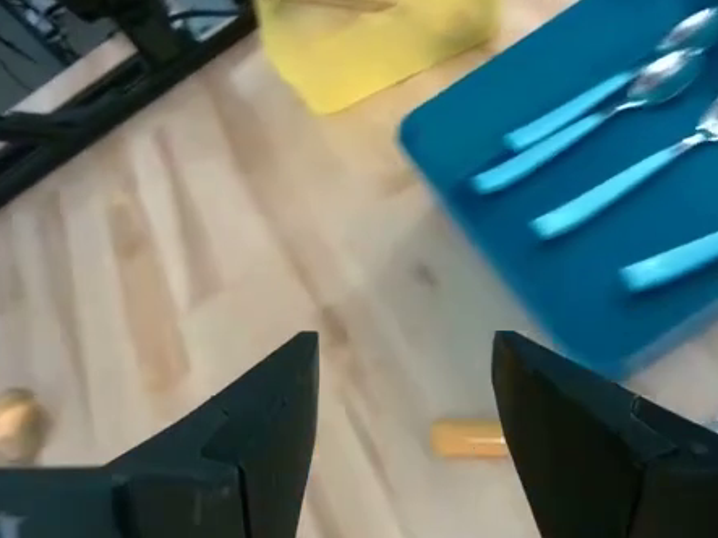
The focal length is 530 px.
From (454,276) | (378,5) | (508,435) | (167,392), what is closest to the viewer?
(508,435)

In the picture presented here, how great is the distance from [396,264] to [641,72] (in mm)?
202

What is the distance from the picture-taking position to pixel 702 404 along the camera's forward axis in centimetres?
24.5

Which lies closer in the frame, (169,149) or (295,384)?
(295,384)

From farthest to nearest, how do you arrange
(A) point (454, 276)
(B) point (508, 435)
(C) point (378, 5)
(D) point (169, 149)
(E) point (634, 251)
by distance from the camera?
(D) point (169, 149), (C) point (378, 5), (A) point (454, 276), (E) point (634, 251), (B) point (508, 435)

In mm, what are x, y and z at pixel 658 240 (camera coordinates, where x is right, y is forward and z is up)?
(166, 288, 16)

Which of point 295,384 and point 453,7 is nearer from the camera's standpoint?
point 295,384

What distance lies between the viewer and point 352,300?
1.141 feet

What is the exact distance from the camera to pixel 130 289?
0.43m

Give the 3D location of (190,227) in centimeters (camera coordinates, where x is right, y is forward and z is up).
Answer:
(-14.0, 44.3, 3.5)

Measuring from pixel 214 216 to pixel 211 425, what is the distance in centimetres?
39.0

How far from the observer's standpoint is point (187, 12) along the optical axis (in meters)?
0.54

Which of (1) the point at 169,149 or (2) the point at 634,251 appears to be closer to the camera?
(2) the point at 634,251

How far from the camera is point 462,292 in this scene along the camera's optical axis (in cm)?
32.1

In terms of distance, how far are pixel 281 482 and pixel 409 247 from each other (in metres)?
0.28

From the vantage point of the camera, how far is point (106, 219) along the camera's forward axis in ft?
1.62

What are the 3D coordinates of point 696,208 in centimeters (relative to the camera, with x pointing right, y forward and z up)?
(18.7, 28.8, 3.4)

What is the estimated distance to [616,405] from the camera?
0.07m

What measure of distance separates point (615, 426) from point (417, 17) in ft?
1.24

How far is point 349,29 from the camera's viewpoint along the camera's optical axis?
38.3cm

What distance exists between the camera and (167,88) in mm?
560

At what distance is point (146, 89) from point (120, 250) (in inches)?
7.65

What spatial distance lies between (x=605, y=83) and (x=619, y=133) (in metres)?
0.04
